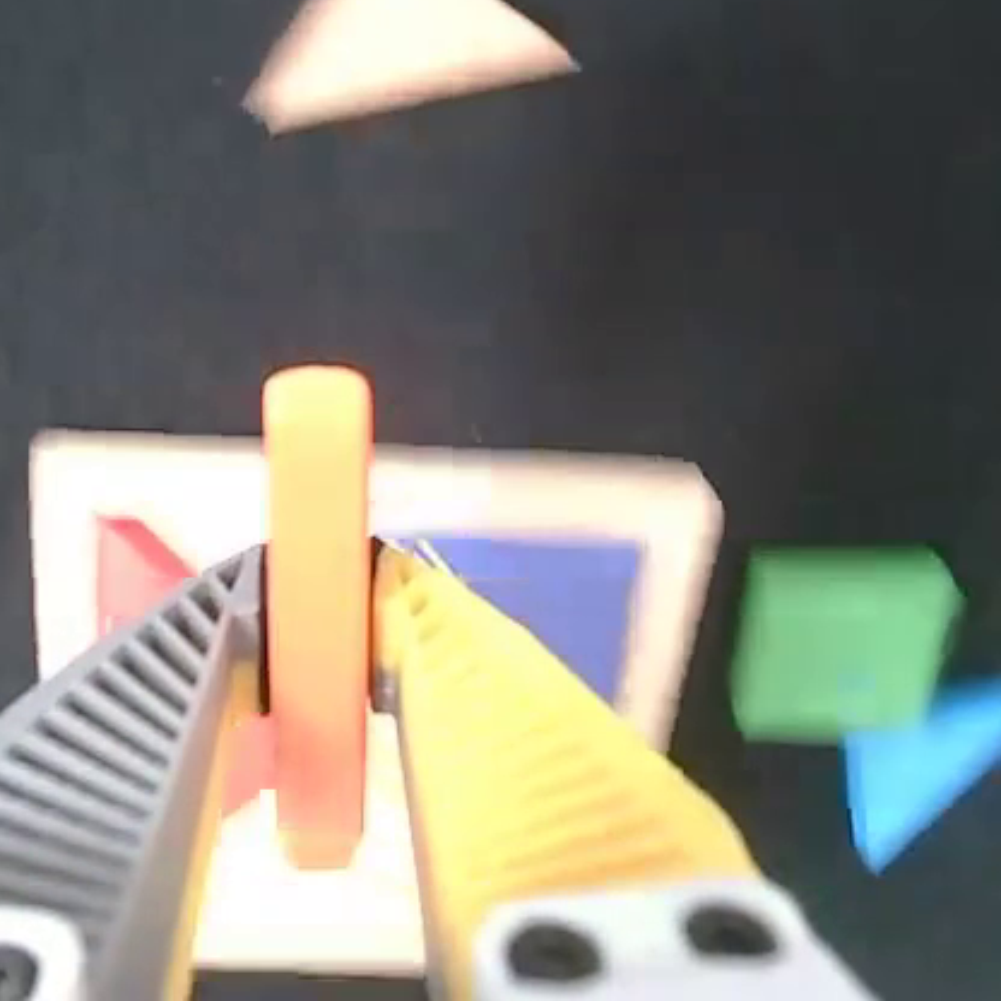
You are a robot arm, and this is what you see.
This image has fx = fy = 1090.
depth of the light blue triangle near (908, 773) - 22.3 cm
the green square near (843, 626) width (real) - 3.8 cm
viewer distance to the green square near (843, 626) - 20.6 cm
